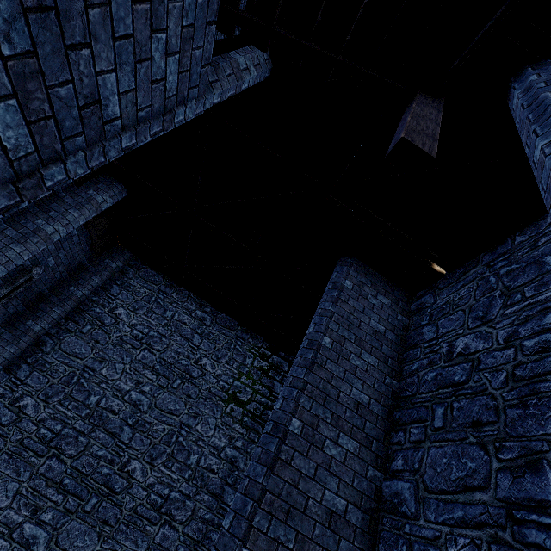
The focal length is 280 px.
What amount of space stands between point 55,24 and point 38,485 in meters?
9.93

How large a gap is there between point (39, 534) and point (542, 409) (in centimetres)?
1041

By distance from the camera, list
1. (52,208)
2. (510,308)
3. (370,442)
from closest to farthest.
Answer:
(510,308) → (370,442) → (52,208)

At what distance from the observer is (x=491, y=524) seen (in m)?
2.59

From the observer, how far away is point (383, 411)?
15.1ft

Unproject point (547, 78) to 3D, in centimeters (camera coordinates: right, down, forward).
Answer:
(272, -197, 275)

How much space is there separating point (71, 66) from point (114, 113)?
1.62 feet

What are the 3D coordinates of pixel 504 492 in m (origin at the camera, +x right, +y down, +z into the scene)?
(2.20, 2.08, 2.64)

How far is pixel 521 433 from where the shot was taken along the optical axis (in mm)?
2805

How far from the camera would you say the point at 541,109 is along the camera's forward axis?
240cm

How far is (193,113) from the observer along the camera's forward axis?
323 centimetres

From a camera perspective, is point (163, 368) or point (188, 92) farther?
point (163, 368)

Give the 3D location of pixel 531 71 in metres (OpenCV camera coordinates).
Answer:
(2.85, -2.27, 3.07)

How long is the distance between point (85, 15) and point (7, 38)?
0.50 m

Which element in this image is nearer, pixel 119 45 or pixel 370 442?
pixel 119 45

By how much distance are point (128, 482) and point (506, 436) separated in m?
9.00

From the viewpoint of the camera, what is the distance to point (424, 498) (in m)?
3.32

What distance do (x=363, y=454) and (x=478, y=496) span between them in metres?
1.57

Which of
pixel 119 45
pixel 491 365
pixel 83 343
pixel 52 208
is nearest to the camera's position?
pixel 119 45

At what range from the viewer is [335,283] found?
233 inches

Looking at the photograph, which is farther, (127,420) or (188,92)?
(127,420)

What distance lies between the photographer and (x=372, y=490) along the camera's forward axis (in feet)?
12.9

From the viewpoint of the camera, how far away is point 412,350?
5.20 metres
